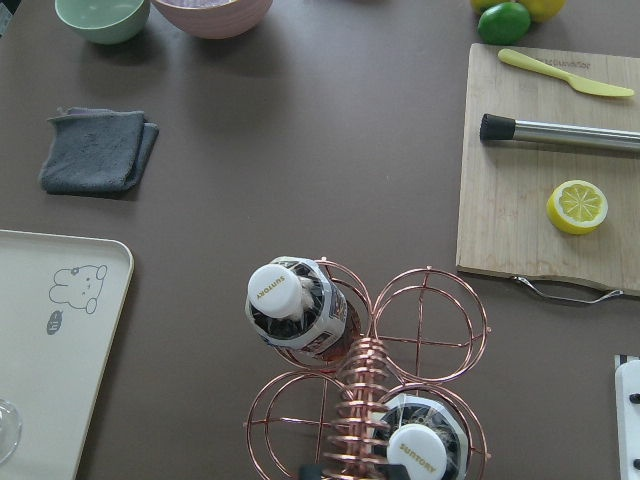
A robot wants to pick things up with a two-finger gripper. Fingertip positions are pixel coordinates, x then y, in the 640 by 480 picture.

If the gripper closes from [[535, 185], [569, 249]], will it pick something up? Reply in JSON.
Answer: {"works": false, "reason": "slips"}

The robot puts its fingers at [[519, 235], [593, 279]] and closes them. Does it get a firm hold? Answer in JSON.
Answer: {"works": false, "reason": "misses"}

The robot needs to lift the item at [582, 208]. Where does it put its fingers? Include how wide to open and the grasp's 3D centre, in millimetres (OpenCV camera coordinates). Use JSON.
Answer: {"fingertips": [[545, 187], [605, 233]], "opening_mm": 82, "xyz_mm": [292, -38, 534]}

